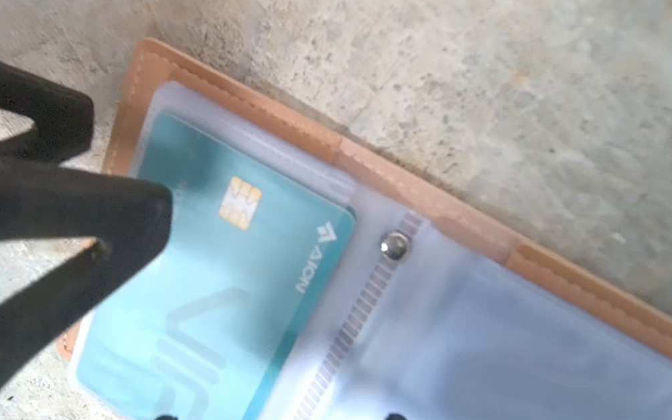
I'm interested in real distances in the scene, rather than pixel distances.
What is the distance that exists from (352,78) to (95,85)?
0.078 m

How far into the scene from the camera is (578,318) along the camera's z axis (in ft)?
0.355

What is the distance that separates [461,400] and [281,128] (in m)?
0.077

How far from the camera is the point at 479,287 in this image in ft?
0.366

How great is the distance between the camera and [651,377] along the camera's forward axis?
108 mm

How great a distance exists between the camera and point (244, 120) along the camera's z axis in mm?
115

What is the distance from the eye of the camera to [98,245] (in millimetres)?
82

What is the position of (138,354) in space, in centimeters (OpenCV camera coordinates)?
(-6.3, 4.2, 13.6)

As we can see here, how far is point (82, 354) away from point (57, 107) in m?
0.079

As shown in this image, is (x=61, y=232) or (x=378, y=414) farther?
(x=378, y=414)

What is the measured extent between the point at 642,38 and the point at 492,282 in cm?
5.4

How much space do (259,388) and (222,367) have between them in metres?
0.012

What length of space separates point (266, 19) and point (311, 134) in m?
0.029

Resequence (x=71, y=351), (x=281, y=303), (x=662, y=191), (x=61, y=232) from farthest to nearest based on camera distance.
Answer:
(x=71, y=351)
(x=281, y=303)
(x=662, y=191)
(x=61, y=232)

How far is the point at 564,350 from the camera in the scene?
4.36 inches

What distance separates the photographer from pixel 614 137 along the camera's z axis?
9.9cm

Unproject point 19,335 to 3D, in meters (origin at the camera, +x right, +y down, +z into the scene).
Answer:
(-0.055, 0.020, 0.072)

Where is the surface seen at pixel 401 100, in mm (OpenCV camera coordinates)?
(14, -24, 106)

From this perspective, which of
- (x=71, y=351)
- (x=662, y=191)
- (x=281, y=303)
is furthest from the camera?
(x=71, y=351)

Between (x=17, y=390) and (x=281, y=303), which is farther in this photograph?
(x=17, y=390)

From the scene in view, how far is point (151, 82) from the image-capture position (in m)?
0.119

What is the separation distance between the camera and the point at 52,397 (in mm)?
160
